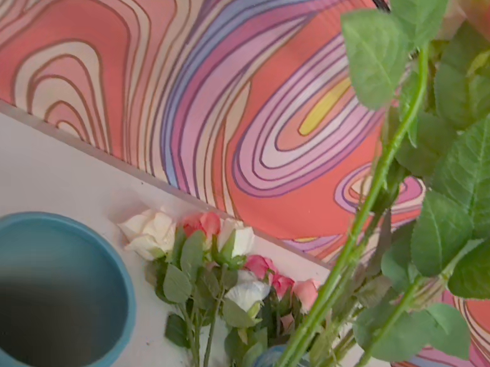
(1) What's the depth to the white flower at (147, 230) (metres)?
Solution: 0.475 meters
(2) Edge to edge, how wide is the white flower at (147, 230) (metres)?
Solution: 0.055 meters
